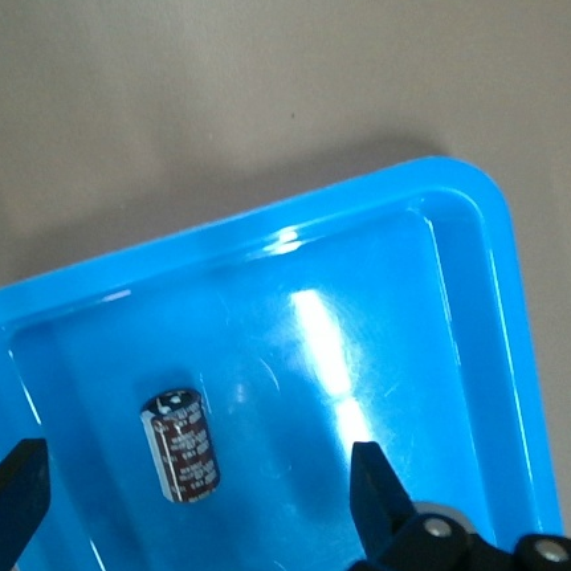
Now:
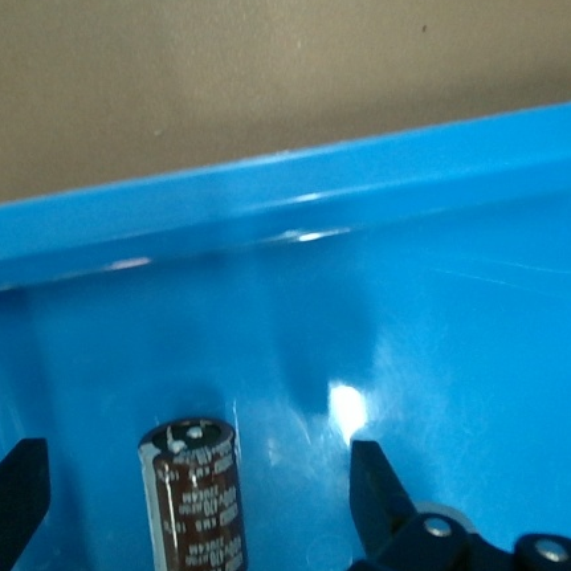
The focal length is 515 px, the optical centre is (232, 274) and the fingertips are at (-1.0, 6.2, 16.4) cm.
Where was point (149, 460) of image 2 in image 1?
[148, 421]
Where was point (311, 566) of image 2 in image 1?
[264, 473]
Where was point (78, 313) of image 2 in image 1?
[87, 331]
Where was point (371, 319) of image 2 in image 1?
[287, 310]
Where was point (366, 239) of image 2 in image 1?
[279, 258]
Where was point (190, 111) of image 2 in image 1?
[144, 189]
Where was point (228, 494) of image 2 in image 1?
[201, 435]
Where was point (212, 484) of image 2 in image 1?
[190, 430]
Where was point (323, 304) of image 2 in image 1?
[253, 304]
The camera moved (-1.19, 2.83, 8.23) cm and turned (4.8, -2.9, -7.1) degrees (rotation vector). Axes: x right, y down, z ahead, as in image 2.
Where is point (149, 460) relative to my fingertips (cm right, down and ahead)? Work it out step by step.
Same point in image 1: (148, 421)
Lens distortion: small
Without the rotation = (148, 421) rotated by (-4.8, 2.9, 7.1) degrees = (152, 457)
Parallax in x = 152 - 149 = 3 px, too small to triangulate
Estimated depth ≈ 15.0 cm
Right of the camera = (x - centre x) * depth / focal length = (149 - 232) * 15.0 / 515 = -2.4 cm
Down from the camera = (y - centre y) * depth / focal length = (460 - 274) * 15.0 / 515 = 5.4 cm
From the fingertips = (right, down, depth) - fingertips = (-2.4, 5.4, 15.0) - (-1.0, 6.2, 16.4) = (-1.4, -0.8, -1.4) cm
Is that point where the fingertips would close? yes
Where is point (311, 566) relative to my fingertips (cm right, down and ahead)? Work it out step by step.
Same point in image 1: (264, 473)
Lens distortion: small
Without the rotation = (264, 473) rotated by (-4.8, 2.9, 7.1) degrees = (263, 529)
Parallax in x = 263 - 311 = -48 px
Pixels from centre = 263 - 232 = 31 px
Depth = (focal length * move right - pixels from centre * move ahead) / parallax = (515 * (-1.19) - 31 * 8.23) / (-48) = (-612.85 - 255.13) / (-48) = -867.98 / (-48) = 18.1 cm
Right of the camera = (x - centre x) * depth / focal length = (311 - 232) * 18.1 / 515 = 2.8 cm
Down from the camera = (y - centre y) * depth / focal length = (566 - 274) * 18.1 / 515 = 10.3 cm
From the fingertips = (right, down, depth) - fingertips = (2.8, 10.3, 18.1) - (-1.0, 6.2, 16.4) = (3.8, 4.1, 1.7) cm
Is that point where the fingertips would close? no
